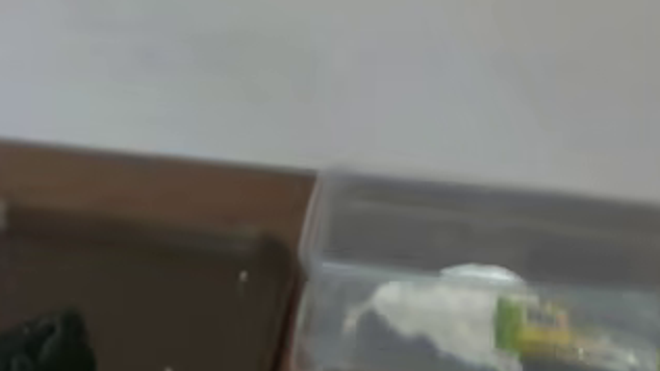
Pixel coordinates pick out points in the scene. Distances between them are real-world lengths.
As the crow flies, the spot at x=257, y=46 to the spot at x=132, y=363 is 32.1 centimetres.
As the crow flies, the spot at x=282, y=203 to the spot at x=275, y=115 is 9.5 centimetres.
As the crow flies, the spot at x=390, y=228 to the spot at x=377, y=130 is 17.1 centimetres.
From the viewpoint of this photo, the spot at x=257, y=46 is 67.6 centimetres away.
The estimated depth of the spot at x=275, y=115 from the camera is 71.3 centimetres.
